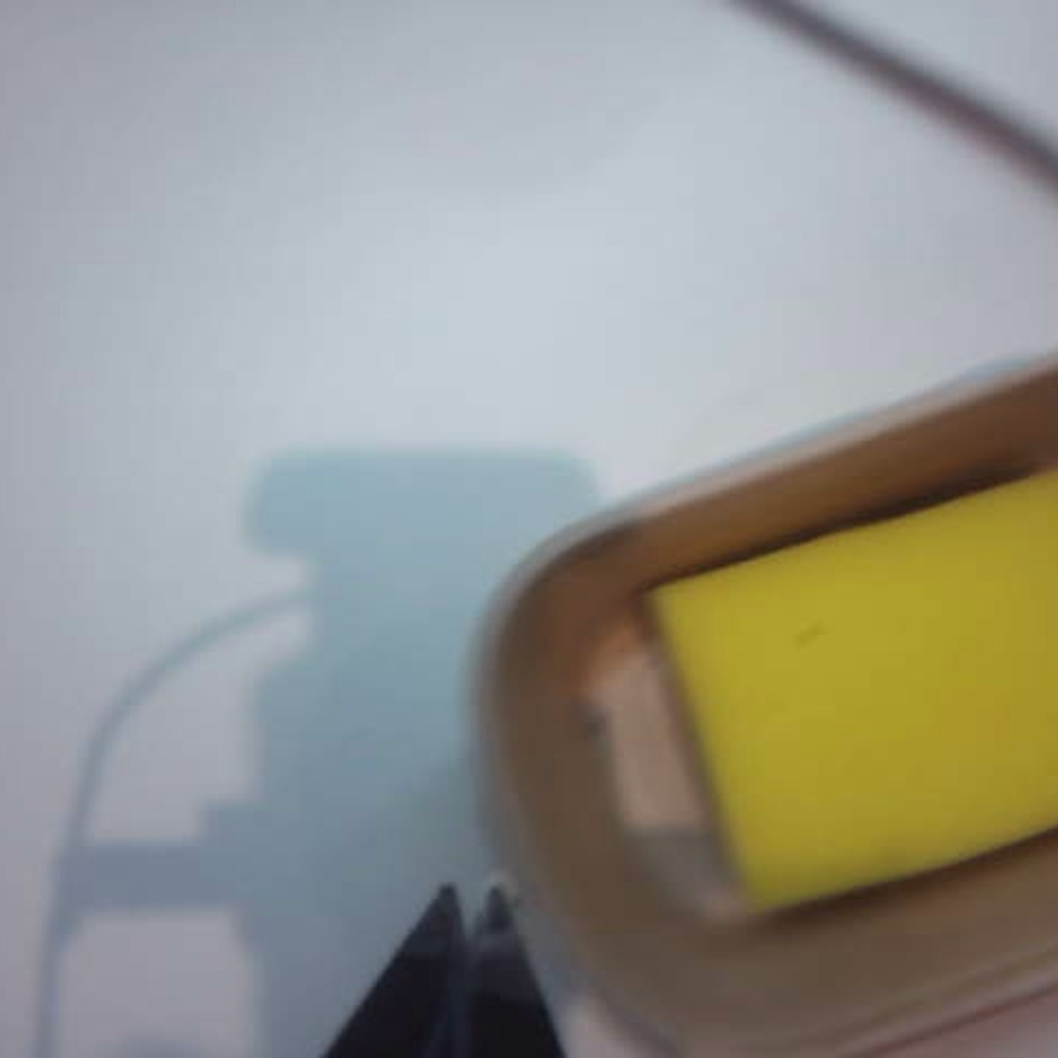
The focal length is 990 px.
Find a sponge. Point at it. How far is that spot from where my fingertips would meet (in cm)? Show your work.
Where the fingertips would meet: at (482, 921), depth ≈ 21.8 cm
Sponge: at (922, 688), depth ≈ 21.2 cm
Forward = object depth − fingertip depth = 21.2 − 21.8 = -0.6 cm
Right of the fingertips ≈ 9.4 cm
Down from the fingertips ≈ -5.2 cm
Total distance = √(forward² + right² + down²) = √((-0.6)² + 9.4² + (-5.2)²) = 10.8 cm
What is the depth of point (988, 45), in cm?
26.4
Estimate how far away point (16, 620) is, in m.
0.262
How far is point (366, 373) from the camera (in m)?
0.263
